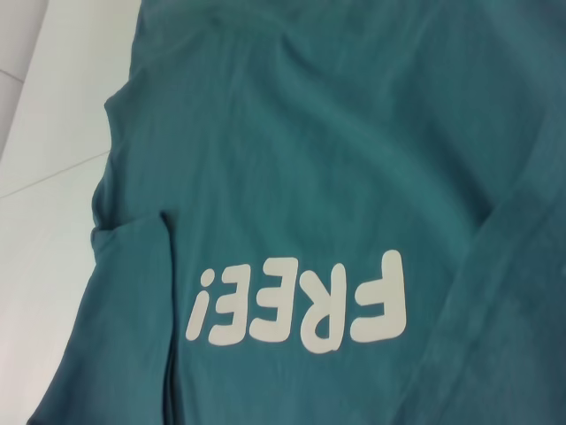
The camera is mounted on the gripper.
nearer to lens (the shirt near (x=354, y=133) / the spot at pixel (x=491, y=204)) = The spot at pixel (x=491, y=204).
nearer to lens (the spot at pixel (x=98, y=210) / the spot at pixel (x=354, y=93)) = The spot at pixel (x=354, y=93).
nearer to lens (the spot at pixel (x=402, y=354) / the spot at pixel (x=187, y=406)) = The spot at pixel (x=402, y=354).
